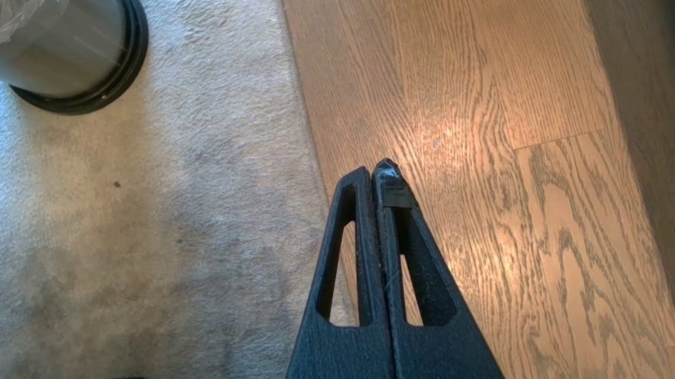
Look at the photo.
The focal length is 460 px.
How far is the point at (364,111) away from the point at (409,131)? Measure in millimeters. A rough figure will do.
Answer:
70
Let me know the depth of the point at (569,261). Measure in millimeters. A rough figure will do.
Answer:
627
camera to the point at (293,222) distance pls
Measure in millimeters. A rough figure will do.
Answer:
645
Next, the distance between the point at (565,312) and the point at (569,261). Measure in millimeters. A rough figure will do.
Answer:
71
Could you estimate how far the point at (364,111) is from the camera? Measure in millimeters. A rough figure will do.
Answer:
654
Work out how far the point at (409,131) is from the camera's viewpoint. Measure in millimeters. A rough figure will do.
Answer:
649
